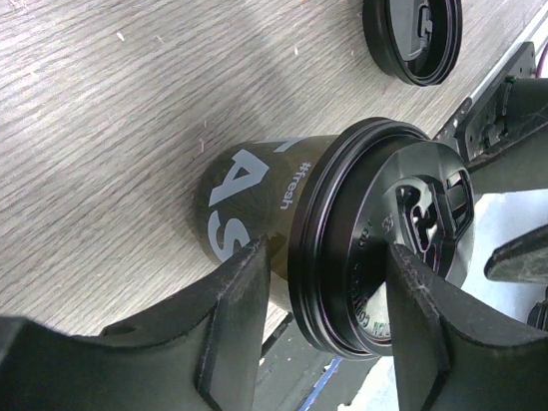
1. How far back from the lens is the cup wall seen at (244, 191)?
17.0 centimetres
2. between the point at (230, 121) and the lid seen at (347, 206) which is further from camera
The point at (230, 121)
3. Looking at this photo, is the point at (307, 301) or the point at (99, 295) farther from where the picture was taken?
The point at (99, 295)
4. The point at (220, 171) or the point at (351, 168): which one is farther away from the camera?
The point at (220, 171)
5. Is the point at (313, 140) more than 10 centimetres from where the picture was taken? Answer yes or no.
Yes
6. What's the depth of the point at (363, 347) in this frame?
13.8 centimetres
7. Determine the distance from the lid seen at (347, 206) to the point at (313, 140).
4.4 centimetres
